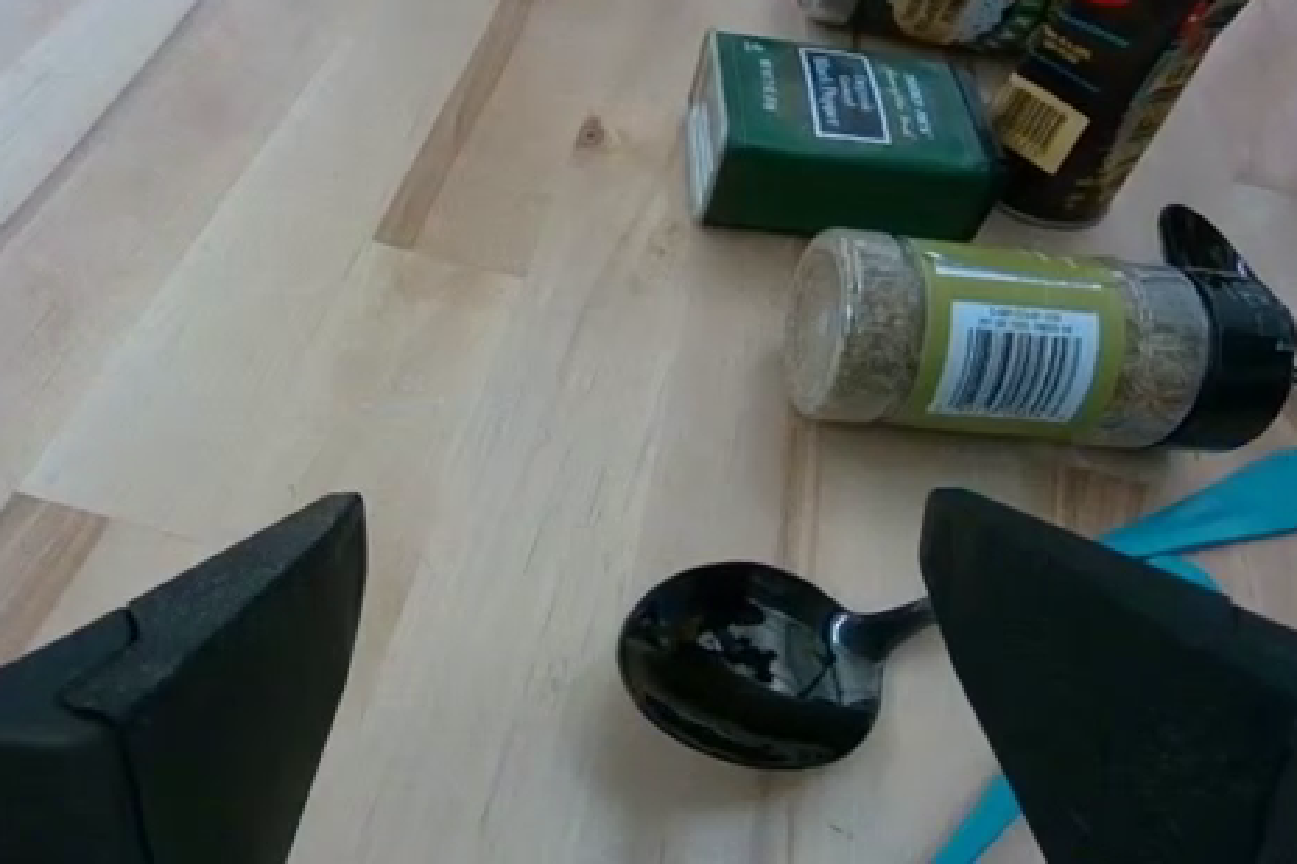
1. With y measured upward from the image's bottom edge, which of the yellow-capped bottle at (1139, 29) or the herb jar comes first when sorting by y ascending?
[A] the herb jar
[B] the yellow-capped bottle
A
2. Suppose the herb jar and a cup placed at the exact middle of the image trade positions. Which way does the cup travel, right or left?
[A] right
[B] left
A
